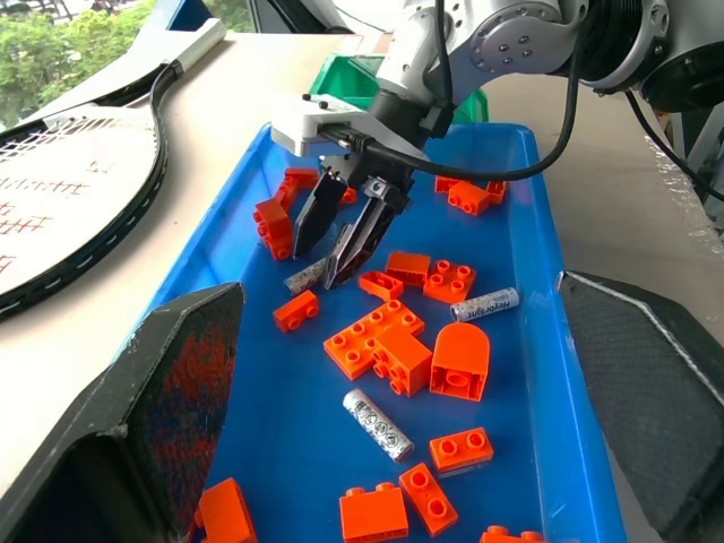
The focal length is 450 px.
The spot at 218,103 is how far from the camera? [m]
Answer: 0.562 metres.
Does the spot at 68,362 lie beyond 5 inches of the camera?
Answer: Yes.
